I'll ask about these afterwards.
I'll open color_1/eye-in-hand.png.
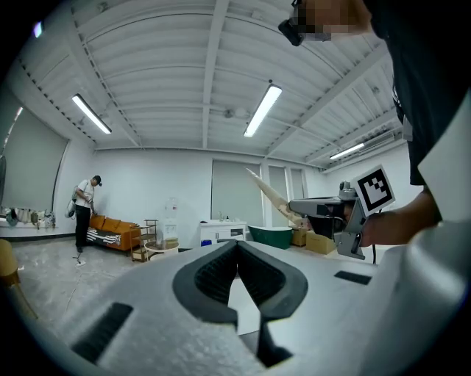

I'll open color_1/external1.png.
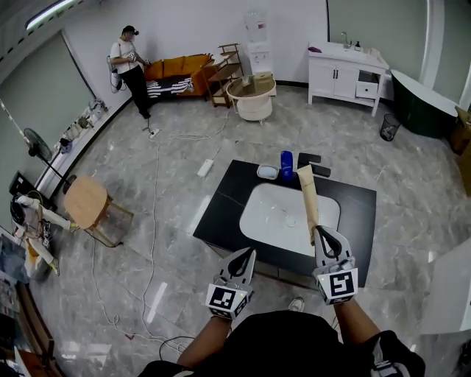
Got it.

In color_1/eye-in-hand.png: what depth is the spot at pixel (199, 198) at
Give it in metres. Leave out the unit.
2.89
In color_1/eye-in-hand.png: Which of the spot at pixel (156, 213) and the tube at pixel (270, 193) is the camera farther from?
spot at pixel (156, 213)
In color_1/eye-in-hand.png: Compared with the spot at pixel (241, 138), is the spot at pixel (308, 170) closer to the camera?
no
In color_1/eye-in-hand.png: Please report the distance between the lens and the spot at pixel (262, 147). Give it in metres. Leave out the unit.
3.37
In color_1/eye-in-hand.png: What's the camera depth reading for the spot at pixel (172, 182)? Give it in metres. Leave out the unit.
2.77
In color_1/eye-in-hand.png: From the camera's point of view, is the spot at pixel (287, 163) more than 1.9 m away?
yes
